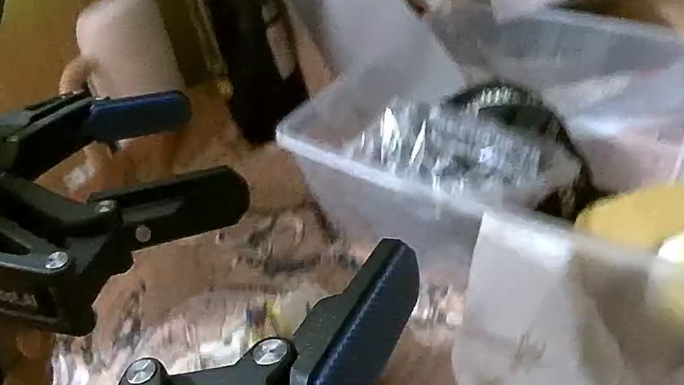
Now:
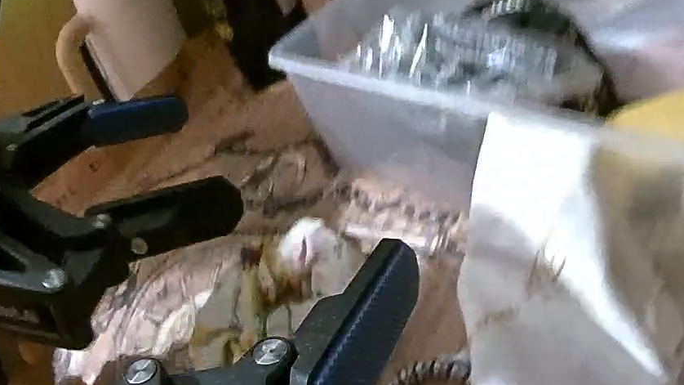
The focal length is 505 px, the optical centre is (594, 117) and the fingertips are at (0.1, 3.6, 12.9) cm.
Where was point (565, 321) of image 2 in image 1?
out of view
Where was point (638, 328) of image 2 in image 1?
out of view
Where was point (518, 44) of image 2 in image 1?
[506, 141]
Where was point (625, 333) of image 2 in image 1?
out of view
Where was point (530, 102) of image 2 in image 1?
[518, 204]
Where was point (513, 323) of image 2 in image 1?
out of view
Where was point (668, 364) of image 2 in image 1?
out of view
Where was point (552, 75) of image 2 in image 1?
[536, 172]
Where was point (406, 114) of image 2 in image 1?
[404, 201]
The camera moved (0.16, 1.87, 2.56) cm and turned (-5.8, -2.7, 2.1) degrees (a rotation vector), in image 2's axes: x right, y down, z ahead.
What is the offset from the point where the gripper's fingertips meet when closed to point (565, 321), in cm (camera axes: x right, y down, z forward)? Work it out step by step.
Same point in image 1: out of view, so can't triangulate
Depth by eye ≈ 12.6 cm
Right of the camera ≈ -0.8 cm
Down from the camera ≈ 5.4 cm
From the fingertips = (right, down, depth) - fingertips = (-0.8, 5.4, 12.6) - (0.1, 3.6, 12.9) = (-0.9, 1.8, -0.3) cm
Between the fingers? maybe
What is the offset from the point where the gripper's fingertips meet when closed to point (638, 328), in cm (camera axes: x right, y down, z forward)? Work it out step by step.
Same point in image 1: out of view, so can't triangulate
Depth by eye ≈ 12.3 cm
Right of the camera ≈ 1.1 cm
Down from the camera ≈ 5.5 cm
From the fingertips = (right, down, depth) - fingertips = (1.1, 5.5, 12.3) - (0.1, 3.6, 12.9) = (1.0, 1.9, -0.6) cm
Between the fingers? maybe
